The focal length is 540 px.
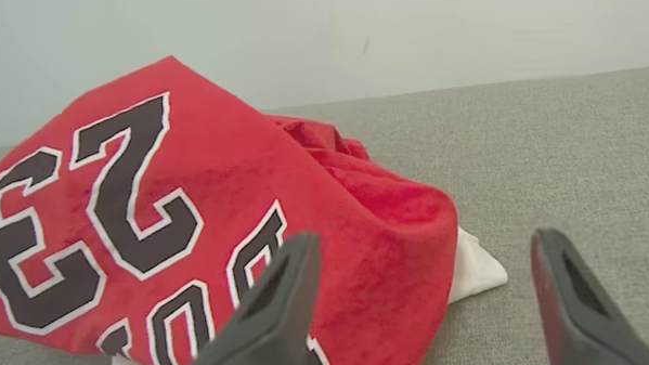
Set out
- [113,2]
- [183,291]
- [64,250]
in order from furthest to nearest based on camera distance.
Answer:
[113,2] → [64,250] → [183,291]

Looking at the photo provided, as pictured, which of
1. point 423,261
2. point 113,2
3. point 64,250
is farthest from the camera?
point 113,2

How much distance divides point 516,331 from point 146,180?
0.160m

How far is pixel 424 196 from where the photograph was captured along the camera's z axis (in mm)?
209

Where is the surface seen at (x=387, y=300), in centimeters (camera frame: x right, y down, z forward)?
(2.2, 4.2, 18.5)

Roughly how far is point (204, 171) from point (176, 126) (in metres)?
0.024

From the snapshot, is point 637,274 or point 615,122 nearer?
point 637,274

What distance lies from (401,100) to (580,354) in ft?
1.261

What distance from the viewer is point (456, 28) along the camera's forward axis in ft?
1.948

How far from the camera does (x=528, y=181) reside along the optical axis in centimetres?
28.8

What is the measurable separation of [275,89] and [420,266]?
0.528 meters

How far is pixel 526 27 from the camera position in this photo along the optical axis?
1.872 ft

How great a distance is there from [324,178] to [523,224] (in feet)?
0.387

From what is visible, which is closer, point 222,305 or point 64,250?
point 222,305

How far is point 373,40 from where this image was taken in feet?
2.053

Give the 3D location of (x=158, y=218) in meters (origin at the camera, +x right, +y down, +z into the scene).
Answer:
(-0.064, 0.015, 0.228)

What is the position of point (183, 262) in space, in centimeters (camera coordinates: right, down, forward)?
(-5.3, 3.1, 21.9)

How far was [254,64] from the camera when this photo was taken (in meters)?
0.680

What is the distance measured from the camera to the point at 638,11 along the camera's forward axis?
20.85 inches

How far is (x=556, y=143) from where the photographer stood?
12.53 inches

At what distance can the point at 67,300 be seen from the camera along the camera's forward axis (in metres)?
0.234

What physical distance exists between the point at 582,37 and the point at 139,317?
53.9 centimetres

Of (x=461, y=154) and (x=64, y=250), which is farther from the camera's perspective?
(x=461, y=154)
